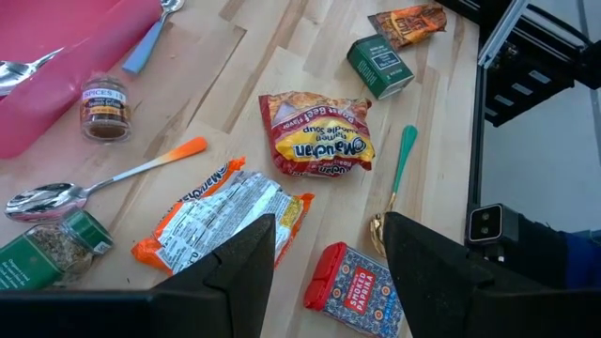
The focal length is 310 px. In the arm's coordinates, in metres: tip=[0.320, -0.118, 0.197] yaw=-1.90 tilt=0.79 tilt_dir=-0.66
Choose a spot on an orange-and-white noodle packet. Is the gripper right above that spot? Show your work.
Orange-and-white noodle packet: pixel (225, 221)
Where the gripper would land: (247, 270)
Offset right in the image ≈ -0.027 m
Offset up in the image ≈ 0.039 m
Image right, in the arm's axes = (cos(yaw), sin(yaw)) = (cos(-1.90), sin(-1.90)) = (-0.323, -0.946)
Image up, in the arm's axes = (-sin(yaw), cos(yaw)) = (0.946, -0.323)
Move = offset right × image right + offset up × image up = -0.027 × (-0.323, -0.946) + 0.039 × (0.946, -0.323) = (0.046, 0.013) m
Target = tip + move = (0.320, -0.118) + (0.046, 0.013) = (0.366, -0.105) m
Length of the move = √(0.046² + 0.013²) = 0.048 m
Lined up (within 0.02 m)? 0.048 ≥ 0.02, so no
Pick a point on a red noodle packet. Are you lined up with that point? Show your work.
Red noodle packet: pixel (315, 133)
Where the gripper would land: (247, 270)
Offset right in the image ≈ 0.058 m
Offset up in the image ≈ 0.139 m
Image right, in the arm's axes = (cos(yaw), sin(yaw)) = (cos(-1.90), sin(-1.90)) = (-0.323, -0.946)
Image up, in the arm's axes = (-sin(yaw), cos(yaw)) = (0.946, -0.323)
Move = offset right × image right + offset up × image up = 0.058 × (-0.323, -0.946) + 0.139 × (0.946, -0.323) = (0.113, -0.100) m
Target = tip + move = (0.320, -0.118) + (0.113, -0.100) = (0.433, -0.218) m
Length of the move = √(0.113² + (-0.100)²) = 0.151 m
Lined up (within 0.02 m)? 0.151 ≥ 0.02, so no
